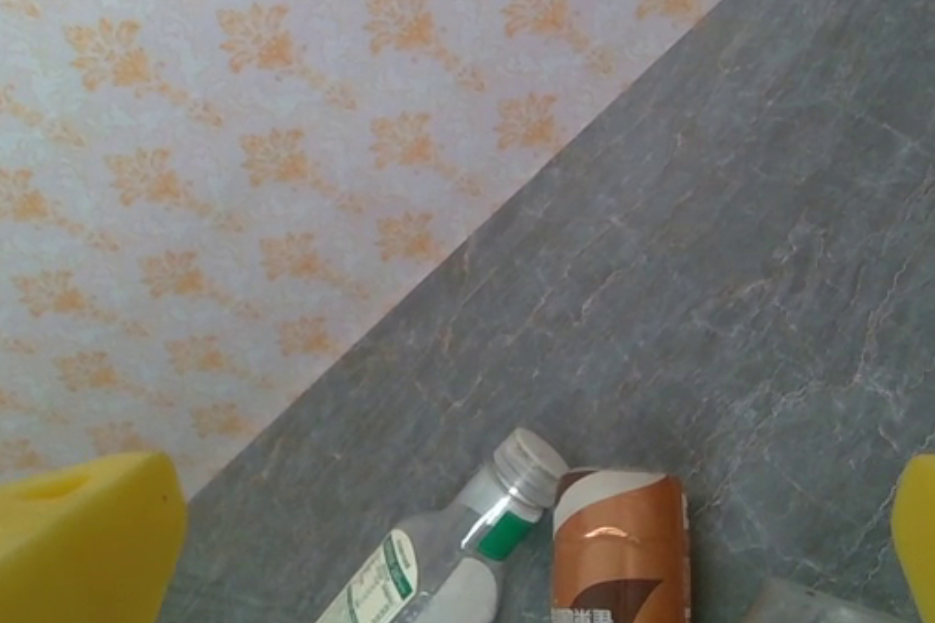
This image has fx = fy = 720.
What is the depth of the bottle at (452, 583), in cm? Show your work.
True size: about 7.1 cm
Endpoints: (389, 532), (493, 617)
Apparent size = sqrt((493 - 389)^2 + (617 - 532)^2) = 134 px
Distance from the camera = focal length * true size / apparent size = 720 * 7.1 / 134 = 38.1 cm
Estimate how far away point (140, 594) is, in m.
0.09
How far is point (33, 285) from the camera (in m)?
0.56
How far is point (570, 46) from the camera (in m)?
0.52
